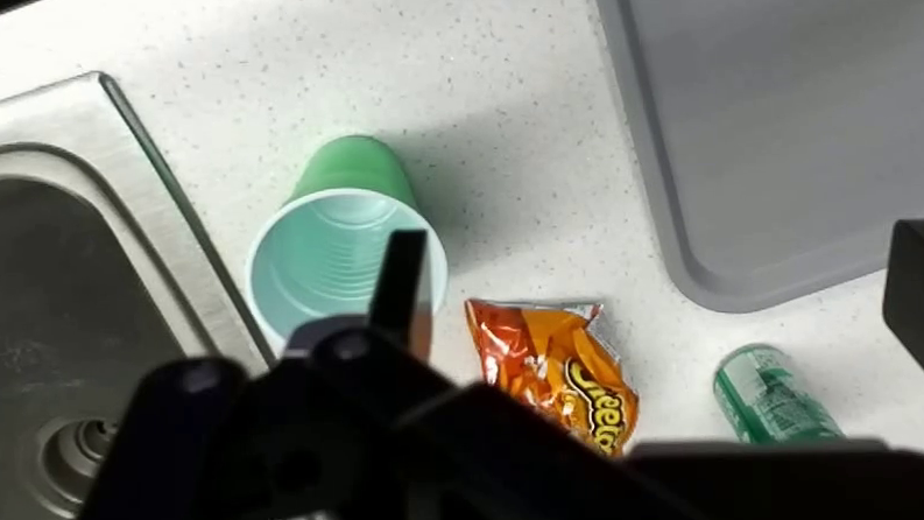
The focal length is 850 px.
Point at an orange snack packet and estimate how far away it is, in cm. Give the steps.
Pixel: (551, 363)
Edge pixels: (472, 299), (636, 400)
Size in pixels = √((636 - 472)² + (400 - 299)²) = 193 px
Real size ≈ 11.7 cm
Distance from the camera = focal length × real size / size in pixels = 850 × 11.7 / 193 = 51.5 cm
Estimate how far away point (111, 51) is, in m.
0.456
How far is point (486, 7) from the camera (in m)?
0.473
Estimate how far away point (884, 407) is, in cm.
62.1
